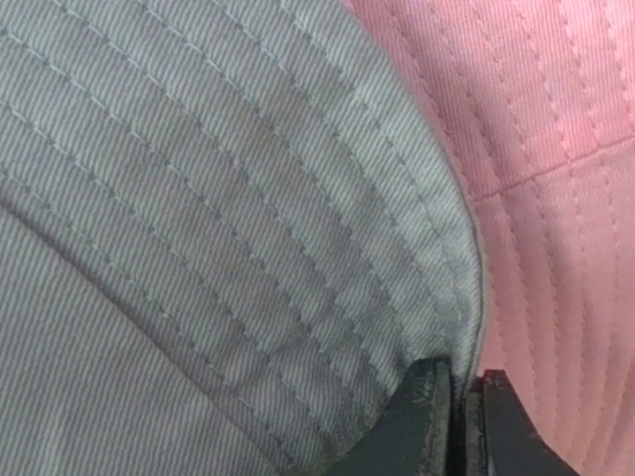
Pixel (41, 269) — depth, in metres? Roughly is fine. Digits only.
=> 0.11
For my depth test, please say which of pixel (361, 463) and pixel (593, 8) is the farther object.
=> pixel (593, 8)
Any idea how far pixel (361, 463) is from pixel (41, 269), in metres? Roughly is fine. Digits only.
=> 0.05
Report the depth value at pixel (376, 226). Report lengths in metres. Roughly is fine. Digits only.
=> 0.13
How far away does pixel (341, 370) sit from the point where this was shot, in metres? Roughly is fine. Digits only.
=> 0.13
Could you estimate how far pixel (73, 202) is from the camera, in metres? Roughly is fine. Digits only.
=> 0.11
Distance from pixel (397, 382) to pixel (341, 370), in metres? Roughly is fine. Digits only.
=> 0.01
